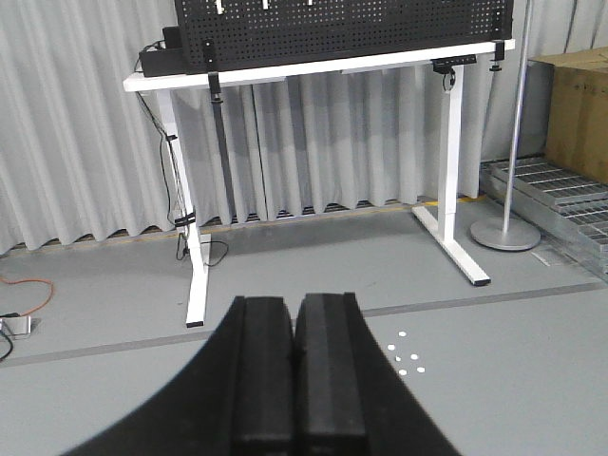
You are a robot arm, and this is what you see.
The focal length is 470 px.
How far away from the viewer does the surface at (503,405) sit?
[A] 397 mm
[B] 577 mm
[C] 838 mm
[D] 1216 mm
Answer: D
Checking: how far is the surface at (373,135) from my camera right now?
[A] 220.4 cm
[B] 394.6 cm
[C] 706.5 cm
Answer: A
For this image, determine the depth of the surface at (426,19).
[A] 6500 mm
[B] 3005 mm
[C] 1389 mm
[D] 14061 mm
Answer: C
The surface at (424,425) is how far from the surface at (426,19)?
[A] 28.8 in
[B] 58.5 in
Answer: B
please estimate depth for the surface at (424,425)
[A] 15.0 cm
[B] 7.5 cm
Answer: B
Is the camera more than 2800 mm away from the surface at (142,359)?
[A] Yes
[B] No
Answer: B
